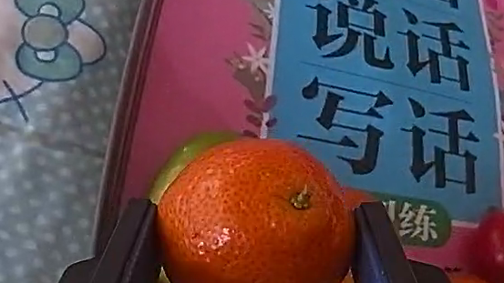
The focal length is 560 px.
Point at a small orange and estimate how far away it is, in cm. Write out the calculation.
Location: (254, 226)
Edge pixels: (161, 249), (351, 218)
Apparent size = sqrt((351 - 161)^2 + (249 - 218)^2) = 193 px
Real size: about 3.7 cm
Depth = focal length * real size / apparent size = 560 * 3.7 / 193 = 10.7 cm
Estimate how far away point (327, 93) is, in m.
0.227
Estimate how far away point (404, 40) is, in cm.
25.3
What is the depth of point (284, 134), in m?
0.213
